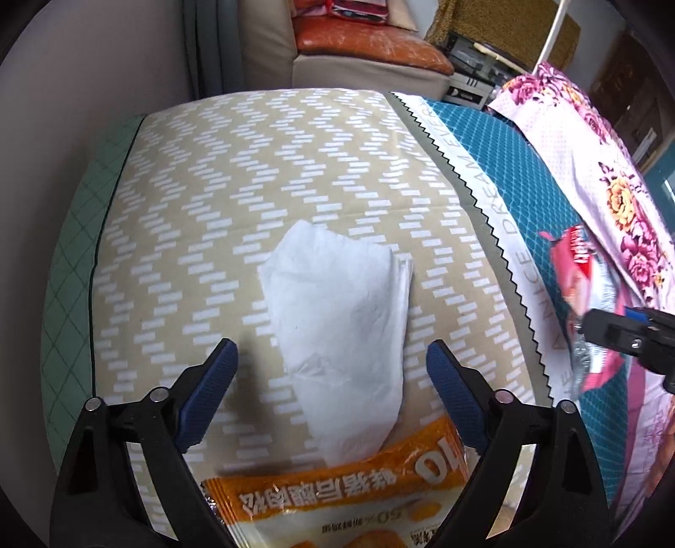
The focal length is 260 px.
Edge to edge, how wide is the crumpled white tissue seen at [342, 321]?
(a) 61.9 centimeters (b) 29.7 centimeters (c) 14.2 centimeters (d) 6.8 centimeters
d
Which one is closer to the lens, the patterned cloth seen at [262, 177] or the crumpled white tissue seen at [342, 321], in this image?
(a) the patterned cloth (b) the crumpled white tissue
b
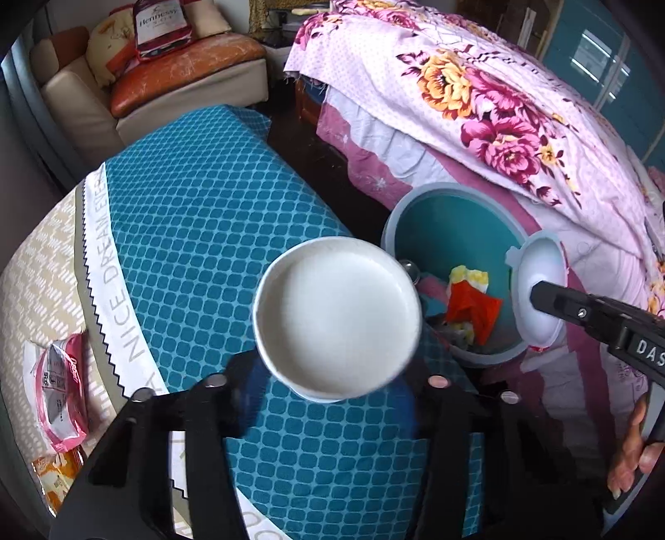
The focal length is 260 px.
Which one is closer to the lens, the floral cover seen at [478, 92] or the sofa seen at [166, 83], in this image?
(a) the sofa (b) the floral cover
b
